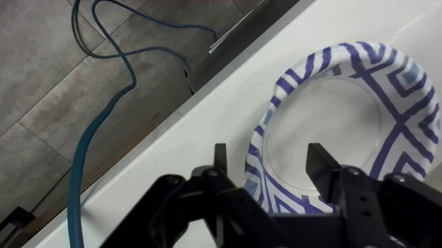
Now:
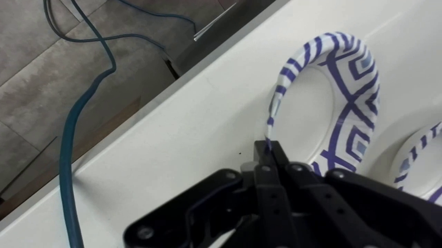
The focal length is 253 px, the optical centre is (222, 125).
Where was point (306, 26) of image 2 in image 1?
[331, 31]
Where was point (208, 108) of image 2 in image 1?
[222, 130]
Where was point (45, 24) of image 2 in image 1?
[73, 44]
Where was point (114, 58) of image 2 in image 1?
[135, 74]
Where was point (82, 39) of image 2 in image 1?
[107, 55]
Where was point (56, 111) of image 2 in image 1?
[85, 126]
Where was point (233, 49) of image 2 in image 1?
[247, 63]
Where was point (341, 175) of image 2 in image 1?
on the gripper
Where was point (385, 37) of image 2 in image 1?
[431, 36]
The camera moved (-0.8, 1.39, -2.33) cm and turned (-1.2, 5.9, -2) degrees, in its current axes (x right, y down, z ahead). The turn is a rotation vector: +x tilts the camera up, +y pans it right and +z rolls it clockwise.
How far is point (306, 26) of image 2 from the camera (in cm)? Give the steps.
Match in image 1: (331, 31)
Lens distortion: small
With the camera's turn undone = (331, 31) rotated by (1.2, -5.9, 2) degrees = (305, 32)
Disparity in y = 32 − 26 = 6 px, too small to triangulate
Depth ≈ 21.3 cm
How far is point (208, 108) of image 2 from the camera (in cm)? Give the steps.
Match in image 1: (222, 130)
Lens distortion: small
With the camera's turn undone = (222, 130) rotated by (1.2, -5.9, 2) degrees = (196, 124)
Disparity in y = 124 − 108 = 16 px
Pixels from centre = 124 − 125 = -1 px
Depth = (focal length × move down − pixels from centre × move ahead) ÷ disparity = (253 × 1.39 − (-1) × (-2.33)) ÷ 16 = (351.67 − 2.33) ÷ 16 = 349.34 ÷ 16 = 21.8 cm
